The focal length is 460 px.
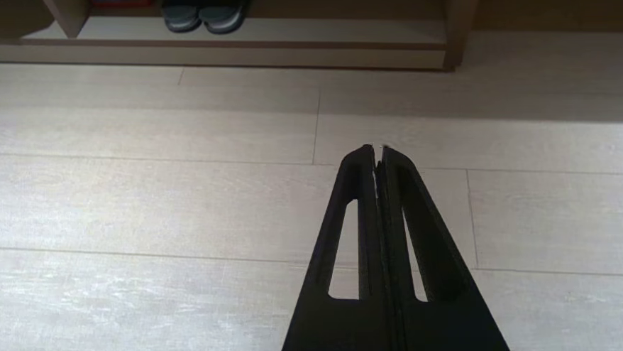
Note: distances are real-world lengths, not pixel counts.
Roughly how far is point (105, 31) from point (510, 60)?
87.3 cm

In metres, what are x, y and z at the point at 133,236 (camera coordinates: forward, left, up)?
(0.814, 0.308, -0.105)

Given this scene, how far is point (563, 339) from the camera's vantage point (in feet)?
2.192

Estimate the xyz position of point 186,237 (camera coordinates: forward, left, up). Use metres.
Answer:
(0.807, 0.215, -0.107)

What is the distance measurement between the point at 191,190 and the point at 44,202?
26.9cm

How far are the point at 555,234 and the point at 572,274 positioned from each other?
7.3cm

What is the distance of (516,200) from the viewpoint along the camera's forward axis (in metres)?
0.799

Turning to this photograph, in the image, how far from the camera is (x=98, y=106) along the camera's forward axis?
0.987 metres

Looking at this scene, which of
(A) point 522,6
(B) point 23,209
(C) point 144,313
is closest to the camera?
(C) point 144,313

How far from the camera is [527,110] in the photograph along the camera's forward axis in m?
0.905

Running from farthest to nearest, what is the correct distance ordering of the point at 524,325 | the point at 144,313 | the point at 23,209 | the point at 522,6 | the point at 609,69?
the point at 522,6
the point at 609,69
the point at 23,209
the point at 144,313
the point at 524,325

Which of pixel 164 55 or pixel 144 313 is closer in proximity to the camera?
pixel 144 313

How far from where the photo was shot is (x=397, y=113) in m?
0.924

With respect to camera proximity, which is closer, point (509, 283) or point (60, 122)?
point (509, 283)

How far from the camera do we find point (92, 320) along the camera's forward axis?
736 mm

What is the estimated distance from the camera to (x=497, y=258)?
0.745 metres

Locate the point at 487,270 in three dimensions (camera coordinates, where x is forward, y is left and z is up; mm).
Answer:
(735, -288, -154)

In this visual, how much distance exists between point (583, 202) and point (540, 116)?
20.0cm

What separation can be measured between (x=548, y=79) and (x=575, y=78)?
5.9 cm

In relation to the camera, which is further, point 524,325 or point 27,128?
point 27,128

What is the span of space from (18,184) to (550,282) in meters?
0.962

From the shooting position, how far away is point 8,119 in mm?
983

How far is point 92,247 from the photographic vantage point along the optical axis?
2.647ft
